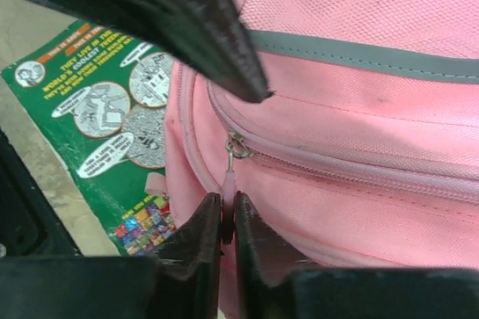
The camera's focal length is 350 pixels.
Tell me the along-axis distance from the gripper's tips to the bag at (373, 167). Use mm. 8 mm
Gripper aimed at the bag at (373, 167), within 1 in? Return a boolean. false
